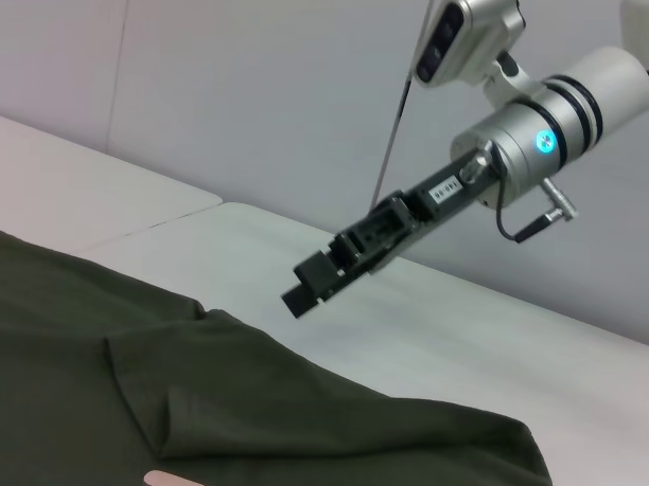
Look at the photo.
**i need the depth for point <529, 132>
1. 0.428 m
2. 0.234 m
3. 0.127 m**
1

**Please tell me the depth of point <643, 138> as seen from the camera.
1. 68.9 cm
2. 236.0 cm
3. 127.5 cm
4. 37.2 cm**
1

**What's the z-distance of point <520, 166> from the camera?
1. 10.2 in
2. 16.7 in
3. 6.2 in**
2

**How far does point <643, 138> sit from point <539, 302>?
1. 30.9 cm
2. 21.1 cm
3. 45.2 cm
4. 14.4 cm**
2

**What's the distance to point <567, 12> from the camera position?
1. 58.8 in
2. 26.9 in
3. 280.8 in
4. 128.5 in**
2

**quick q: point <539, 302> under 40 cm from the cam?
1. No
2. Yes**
1

